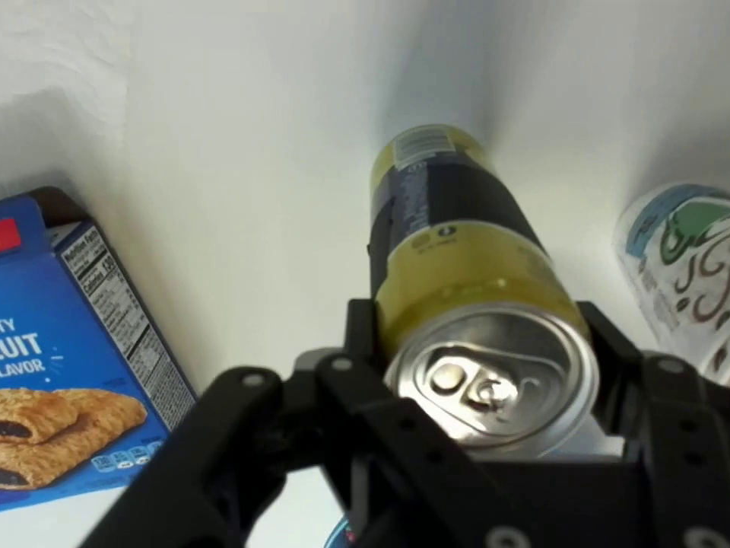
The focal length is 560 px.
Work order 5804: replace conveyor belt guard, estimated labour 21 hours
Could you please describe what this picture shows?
A black gripper is holding a yellow and dark blue drink can above a white surface, with a blue snack box on the left and a white patterned container on the right.

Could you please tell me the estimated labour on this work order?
21 hours

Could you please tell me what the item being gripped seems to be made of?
It seems to be made of metal.

Depth estimate for the can at (460,250), please. Use m. Number only.
0.145

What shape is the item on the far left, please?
A rectangular box

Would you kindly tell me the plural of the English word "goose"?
Geese

In terms of depth, which comes first from the camera: pixel (255,145) or pixel (142,516)?
pixel (142,516)

